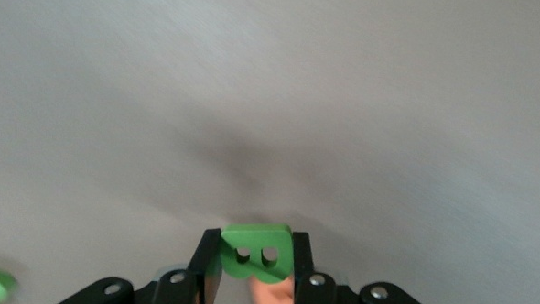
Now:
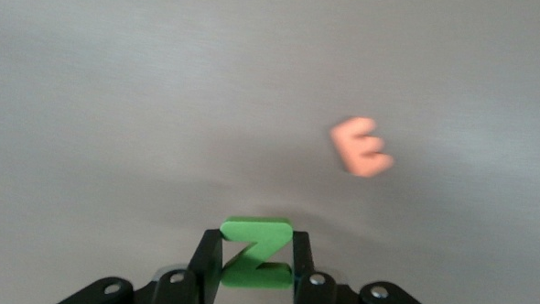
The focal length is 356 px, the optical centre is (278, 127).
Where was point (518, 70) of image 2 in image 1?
[479, 278]
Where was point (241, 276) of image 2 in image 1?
moved
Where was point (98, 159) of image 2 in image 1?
[11, 251]
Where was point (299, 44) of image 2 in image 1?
[255, 192]
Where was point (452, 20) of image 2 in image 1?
[426, 210]
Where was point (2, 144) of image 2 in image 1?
out of view
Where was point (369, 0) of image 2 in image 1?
[343, 166]
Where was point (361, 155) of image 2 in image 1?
out of view
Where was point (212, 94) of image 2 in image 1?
[149, 218]
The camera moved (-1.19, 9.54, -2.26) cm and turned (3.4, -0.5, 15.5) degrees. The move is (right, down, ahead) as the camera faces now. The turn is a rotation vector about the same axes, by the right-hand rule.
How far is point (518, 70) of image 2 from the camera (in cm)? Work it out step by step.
Match in image 1: (479, 278)
Lens distortion: small
Corrected for the turn = (479, 278) rotated by (-3.4, 0.5, -15.5) degrees = (525, 242)
Shift in y = 242 - 70 = 172 px
Pixels from centre = 242 - 127 = 115 px
Depth = (focal length * move down - pixels from centre * move ahead) / shift = (356 * 9.54 - 115 * (-2.26)) / 172 = (3396.24 - (-259.9)) / 172 = 3656.14 / 172 = 21.3 cm
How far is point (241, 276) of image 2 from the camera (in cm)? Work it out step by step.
Match in image 1: it moved, so can't triangulate
Estimated depth ≈ 15.3 cm
